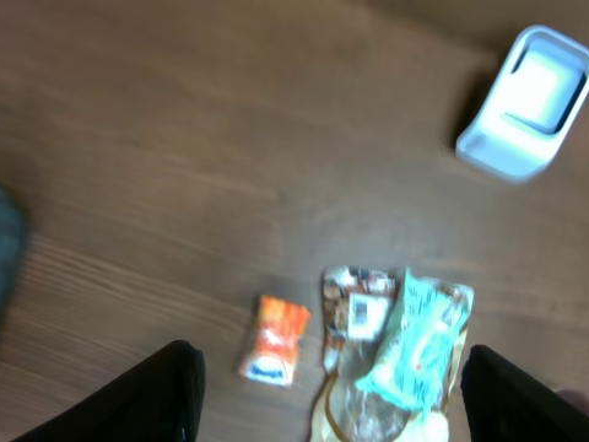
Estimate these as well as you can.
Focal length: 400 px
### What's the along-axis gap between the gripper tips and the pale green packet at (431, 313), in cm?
22.5

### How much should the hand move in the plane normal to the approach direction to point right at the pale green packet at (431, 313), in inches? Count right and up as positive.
[+3.7, -6.6]

